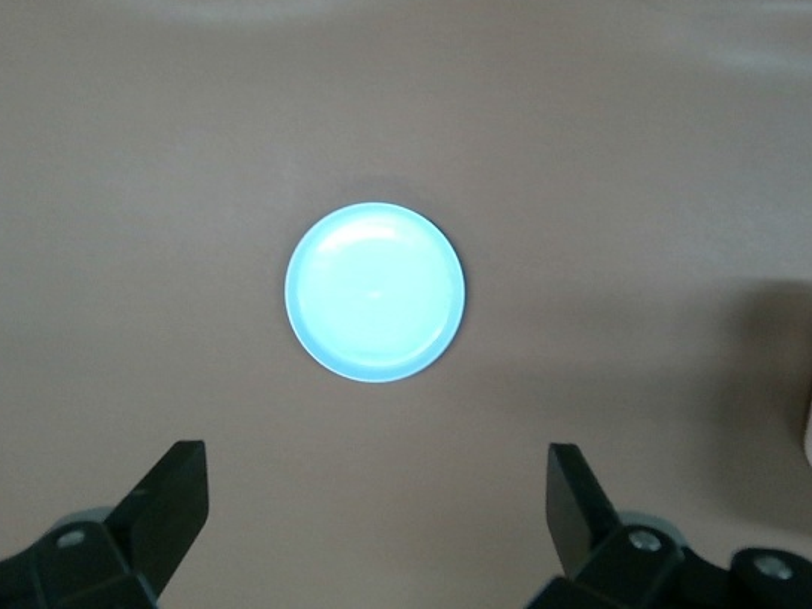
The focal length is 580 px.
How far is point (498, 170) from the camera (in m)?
0.607
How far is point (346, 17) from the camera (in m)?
0.615
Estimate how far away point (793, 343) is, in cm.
58.9
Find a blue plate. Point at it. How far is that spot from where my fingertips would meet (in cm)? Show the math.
Where the fingertips would meet: at (376, 476), depth ≈ 16.4 cm
Blue plate: at (374, 291), depth ≈ 60.9 cm
Ahead = object depth − fingertip depth = 60.9 − 16.4 = 44.5 cm
Right of the fingertips ≈ -3.0 cm
Down from the fingertips ≈ -2.8 cm
Distance = √(ahead² + right² + down²) = √(44.5² + (-3.0)² + (-2.8)²) = 44.7 cm
